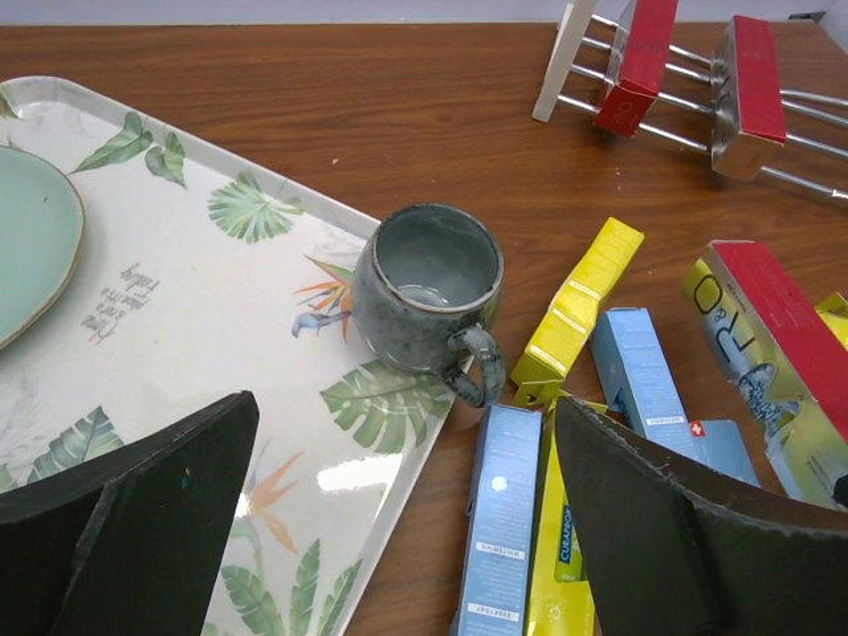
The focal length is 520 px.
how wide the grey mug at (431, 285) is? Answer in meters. 0.089
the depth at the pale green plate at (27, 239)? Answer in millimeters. 353
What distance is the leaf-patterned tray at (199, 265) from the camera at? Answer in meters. 0.375
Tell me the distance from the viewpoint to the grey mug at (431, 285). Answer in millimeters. 378
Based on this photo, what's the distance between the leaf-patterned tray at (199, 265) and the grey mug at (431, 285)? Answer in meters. 0.170
